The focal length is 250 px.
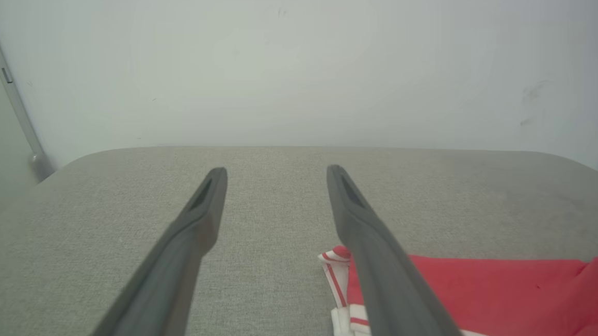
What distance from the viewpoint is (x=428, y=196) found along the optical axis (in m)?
0.373

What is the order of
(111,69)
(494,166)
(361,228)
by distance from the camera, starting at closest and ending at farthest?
1. (361,228)
2. (494,166)
3. (111,69)

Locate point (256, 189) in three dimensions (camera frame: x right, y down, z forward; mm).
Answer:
(-60, 30, 358)

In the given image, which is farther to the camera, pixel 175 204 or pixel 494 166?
pixel 494 166

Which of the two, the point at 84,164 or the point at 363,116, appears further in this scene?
the point at 363,116

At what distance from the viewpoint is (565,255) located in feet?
0.959

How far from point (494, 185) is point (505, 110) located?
0.465m

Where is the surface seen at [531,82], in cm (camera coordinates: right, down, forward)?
(65.1, -23.8, 69.2)

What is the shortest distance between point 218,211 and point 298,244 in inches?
8.00

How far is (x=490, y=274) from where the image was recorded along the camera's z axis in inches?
10.32

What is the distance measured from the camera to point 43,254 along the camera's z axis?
0.245 metres

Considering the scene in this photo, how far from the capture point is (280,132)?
684mm

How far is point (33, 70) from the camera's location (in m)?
0.544

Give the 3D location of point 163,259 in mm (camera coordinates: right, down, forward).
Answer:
(-35, 24, 64)

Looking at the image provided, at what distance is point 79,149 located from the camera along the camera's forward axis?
66.2 centimetres

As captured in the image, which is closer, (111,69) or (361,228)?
(361,228)

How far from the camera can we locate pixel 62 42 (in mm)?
519

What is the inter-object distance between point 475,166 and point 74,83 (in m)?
0.903

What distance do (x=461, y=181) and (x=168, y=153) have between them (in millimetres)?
506

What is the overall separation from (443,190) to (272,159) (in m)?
0.276

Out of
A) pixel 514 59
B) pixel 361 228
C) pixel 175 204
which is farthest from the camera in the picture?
pixel 514 59

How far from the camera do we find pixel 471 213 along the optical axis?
0.347 meters

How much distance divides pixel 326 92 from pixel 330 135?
12.2 centimetres
